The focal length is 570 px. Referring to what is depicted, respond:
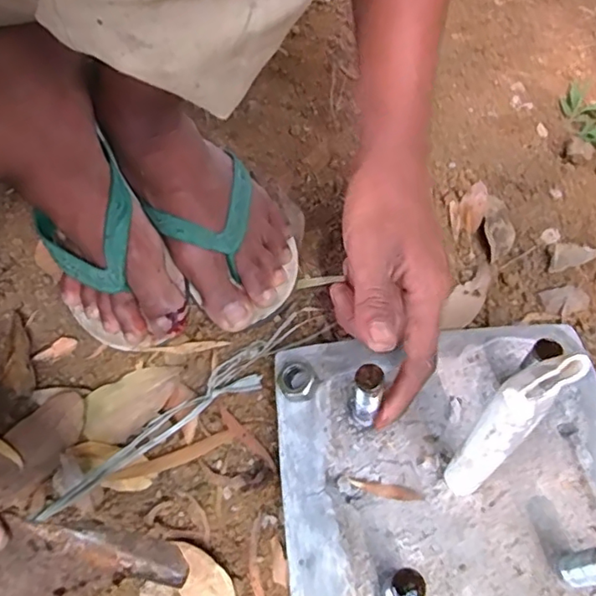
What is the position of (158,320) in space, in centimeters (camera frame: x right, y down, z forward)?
(-10.3, 1.6, 42.7)

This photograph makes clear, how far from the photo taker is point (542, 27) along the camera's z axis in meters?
0.634

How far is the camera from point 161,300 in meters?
0.422

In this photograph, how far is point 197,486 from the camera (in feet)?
1.310

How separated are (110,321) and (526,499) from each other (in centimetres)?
31.6

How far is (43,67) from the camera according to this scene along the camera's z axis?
390mm

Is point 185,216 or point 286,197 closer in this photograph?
point 185,216

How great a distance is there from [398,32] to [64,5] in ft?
0.577

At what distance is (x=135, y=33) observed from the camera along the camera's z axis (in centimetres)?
25.1

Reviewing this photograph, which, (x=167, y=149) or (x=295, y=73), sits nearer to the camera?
(x=167, y=149)

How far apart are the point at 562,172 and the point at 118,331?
42.6 cm

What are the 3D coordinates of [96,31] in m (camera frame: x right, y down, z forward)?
(-0.091, -0.120, 0.259)

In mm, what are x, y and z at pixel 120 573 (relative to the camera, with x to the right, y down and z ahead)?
(-83, 128, 270)

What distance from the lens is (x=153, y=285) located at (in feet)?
1.375

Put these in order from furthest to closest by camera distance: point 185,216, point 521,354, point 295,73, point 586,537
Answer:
point 295,73, point 185,216, point 521,354, point 586,537

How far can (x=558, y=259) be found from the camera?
47.4 cm

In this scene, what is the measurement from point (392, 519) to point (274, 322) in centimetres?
17.6

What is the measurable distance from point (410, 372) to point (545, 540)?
118 mm

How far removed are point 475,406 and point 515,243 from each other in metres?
0.196

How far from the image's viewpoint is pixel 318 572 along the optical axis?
1.024ft

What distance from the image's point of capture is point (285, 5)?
0.253 meters

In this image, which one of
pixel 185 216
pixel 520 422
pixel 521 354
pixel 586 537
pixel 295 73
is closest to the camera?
pixel 520 422
